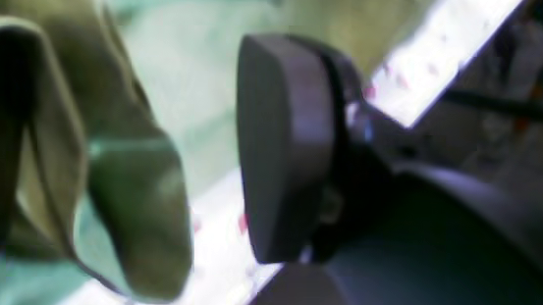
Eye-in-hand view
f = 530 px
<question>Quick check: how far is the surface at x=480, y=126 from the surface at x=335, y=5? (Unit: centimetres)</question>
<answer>Approximately 226.5 centimetres</answer>
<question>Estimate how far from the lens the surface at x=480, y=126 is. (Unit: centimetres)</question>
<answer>Approximately 238.3 centimetres</answer>
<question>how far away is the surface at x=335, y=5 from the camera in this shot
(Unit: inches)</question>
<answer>Approximately 10.0 inches</answer>
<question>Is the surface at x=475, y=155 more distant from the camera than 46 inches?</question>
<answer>Yes</answer>
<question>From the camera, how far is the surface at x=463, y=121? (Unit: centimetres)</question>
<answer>Approximately 227.9 centimetres</answer>
